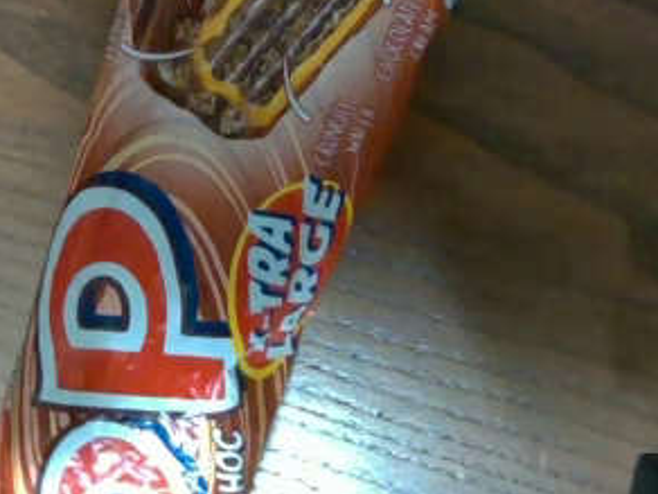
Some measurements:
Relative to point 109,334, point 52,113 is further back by 22 millimeters.
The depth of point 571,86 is 113 millimeters.
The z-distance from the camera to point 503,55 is 113 millimeters.
